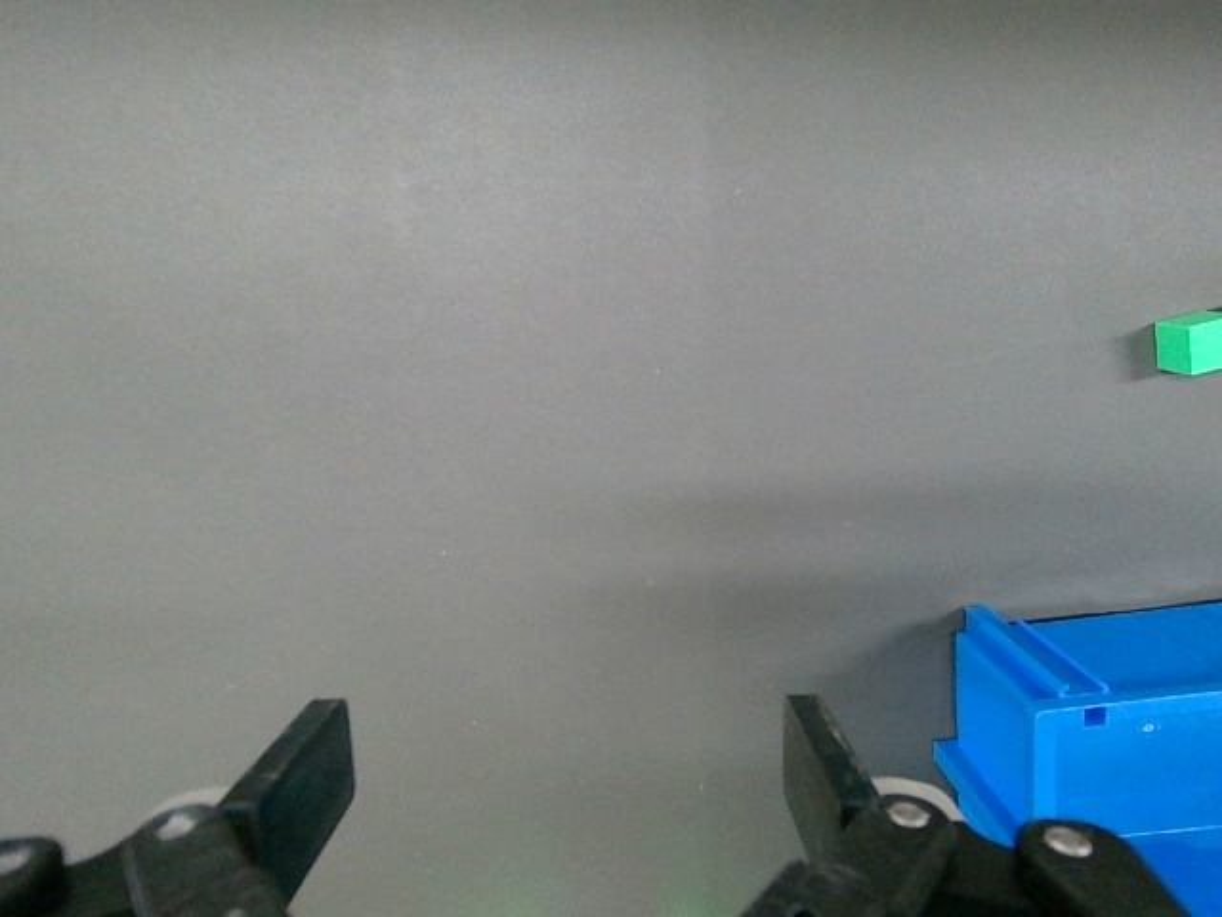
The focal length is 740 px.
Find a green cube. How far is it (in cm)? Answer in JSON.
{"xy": [1188, 344], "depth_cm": 50.0}
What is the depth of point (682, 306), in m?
0.525
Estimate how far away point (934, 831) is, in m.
0.101
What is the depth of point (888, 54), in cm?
48.9
